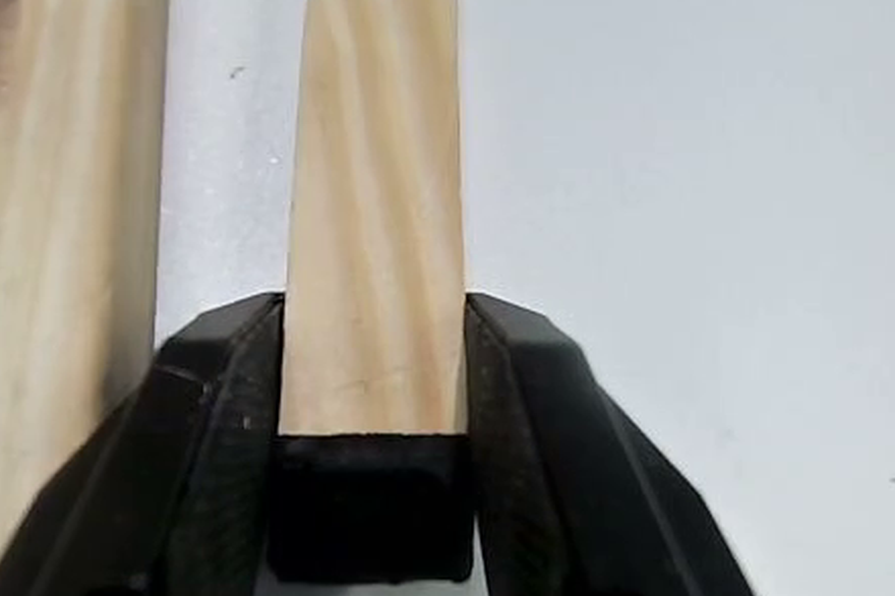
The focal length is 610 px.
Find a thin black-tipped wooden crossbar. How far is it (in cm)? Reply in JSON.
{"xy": [371, 114], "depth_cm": 9.4}
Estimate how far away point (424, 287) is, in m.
0.088
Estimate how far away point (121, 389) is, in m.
0.079
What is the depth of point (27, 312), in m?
0.077
